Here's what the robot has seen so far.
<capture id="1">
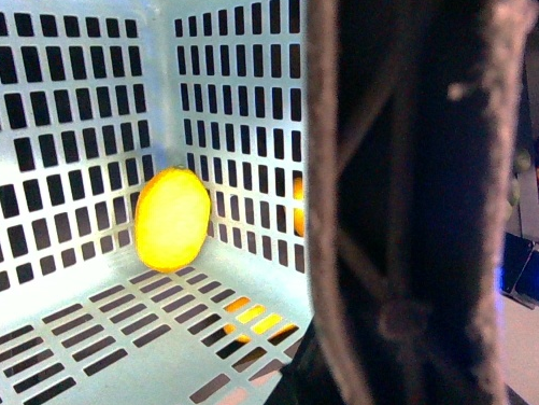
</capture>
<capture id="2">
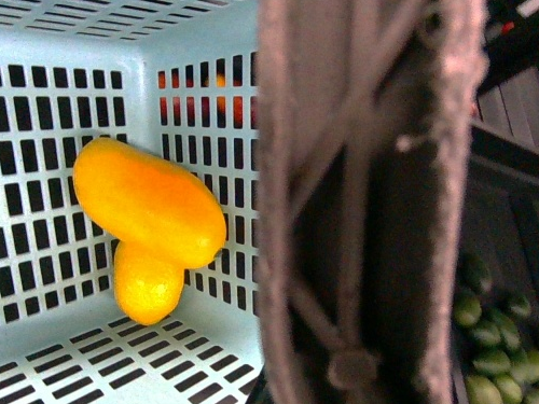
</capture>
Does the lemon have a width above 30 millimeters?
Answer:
Yes
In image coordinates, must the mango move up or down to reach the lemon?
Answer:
Down
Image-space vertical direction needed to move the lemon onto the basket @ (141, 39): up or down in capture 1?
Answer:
Up
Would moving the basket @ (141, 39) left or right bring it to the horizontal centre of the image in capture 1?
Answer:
Right
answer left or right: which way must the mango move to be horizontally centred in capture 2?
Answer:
Right
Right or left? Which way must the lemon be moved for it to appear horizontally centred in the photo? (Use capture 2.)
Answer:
Right
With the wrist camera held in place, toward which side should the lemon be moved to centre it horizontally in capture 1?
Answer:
Right
